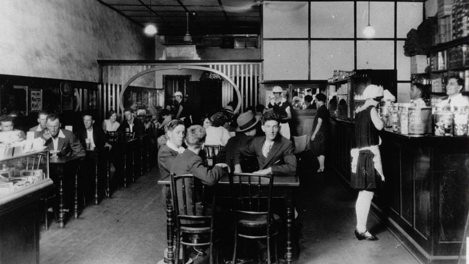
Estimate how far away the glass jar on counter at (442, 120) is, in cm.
390.0
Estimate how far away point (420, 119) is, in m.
3.967
